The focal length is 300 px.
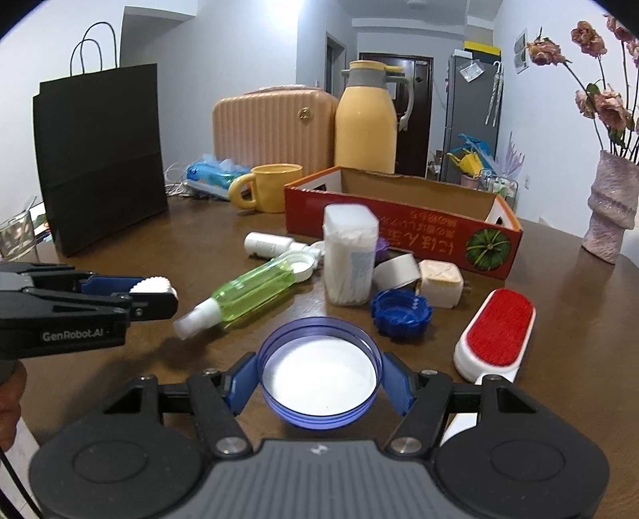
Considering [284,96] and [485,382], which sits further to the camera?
[284,96]

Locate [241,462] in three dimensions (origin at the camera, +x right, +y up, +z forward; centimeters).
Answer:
(-1.6, -3.4, 5.0)

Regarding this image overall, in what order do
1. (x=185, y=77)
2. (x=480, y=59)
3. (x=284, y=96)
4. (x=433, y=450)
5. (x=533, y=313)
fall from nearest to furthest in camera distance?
(x=433, y=450)
(x=533, y=313)
(x=284, y=96)
(x=480, y=59)
(x=185, y=77)

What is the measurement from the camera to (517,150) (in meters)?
1.680

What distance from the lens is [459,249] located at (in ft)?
1.114

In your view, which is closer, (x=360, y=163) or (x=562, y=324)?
(x=562, y=324)

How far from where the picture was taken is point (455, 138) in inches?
98.14

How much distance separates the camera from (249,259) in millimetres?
363

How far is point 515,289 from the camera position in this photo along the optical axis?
1.036 feet

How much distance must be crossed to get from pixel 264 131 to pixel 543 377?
2.212ft

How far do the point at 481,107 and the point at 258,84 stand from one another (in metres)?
2.236

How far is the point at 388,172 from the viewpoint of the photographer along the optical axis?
600mm

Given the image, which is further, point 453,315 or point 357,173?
point 357,173

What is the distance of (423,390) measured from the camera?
0.085 metres

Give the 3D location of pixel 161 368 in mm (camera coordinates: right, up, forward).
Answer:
(-126, -63, 206)

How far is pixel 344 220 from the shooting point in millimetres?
253

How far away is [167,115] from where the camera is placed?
2.892m

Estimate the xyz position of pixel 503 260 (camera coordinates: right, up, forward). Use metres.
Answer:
(0.227, 0.035, 0.320)

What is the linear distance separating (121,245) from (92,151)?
0.597 feet

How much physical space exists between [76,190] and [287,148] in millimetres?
446

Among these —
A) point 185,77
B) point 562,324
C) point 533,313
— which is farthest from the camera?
point 185,77

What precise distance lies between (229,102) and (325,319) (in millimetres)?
659

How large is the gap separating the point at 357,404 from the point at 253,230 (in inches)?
14.57
